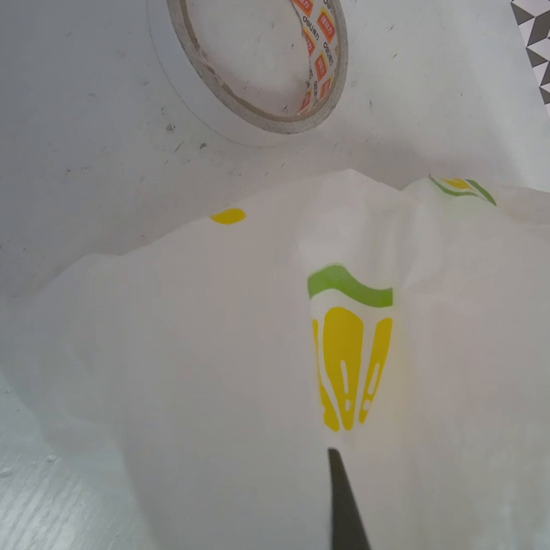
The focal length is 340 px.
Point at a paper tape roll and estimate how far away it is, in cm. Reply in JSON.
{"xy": [239, 121], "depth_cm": 15.0}
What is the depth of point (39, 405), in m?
0.12
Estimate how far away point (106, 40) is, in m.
0.14
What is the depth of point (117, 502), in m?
0.14
